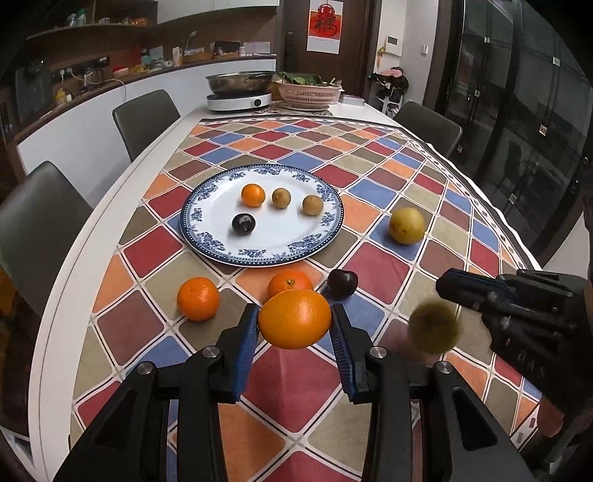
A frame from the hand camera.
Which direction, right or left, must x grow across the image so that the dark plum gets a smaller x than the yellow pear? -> Right.
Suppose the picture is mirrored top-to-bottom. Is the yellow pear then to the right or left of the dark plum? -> Right.
